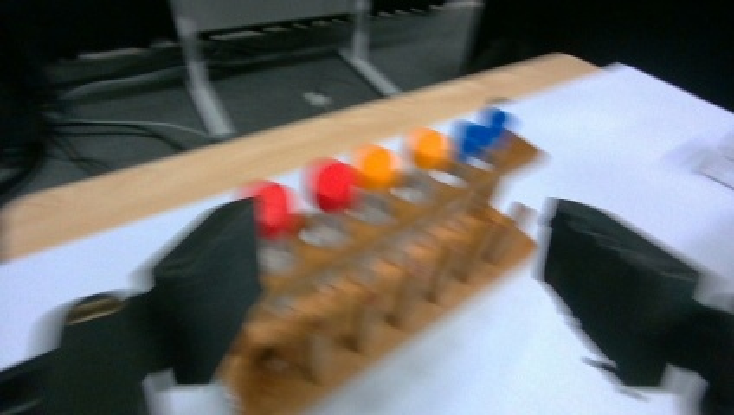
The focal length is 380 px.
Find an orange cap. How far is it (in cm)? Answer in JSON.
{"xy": [430, 142], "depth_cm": 18.4}
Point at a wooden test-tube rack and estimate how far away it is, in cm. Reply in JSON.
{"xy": [366, 289], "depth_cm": 24.6}
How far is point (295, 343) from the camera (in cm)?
20.9
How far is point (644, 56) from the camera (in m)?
1.039
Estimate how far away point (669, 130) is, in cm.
46.0
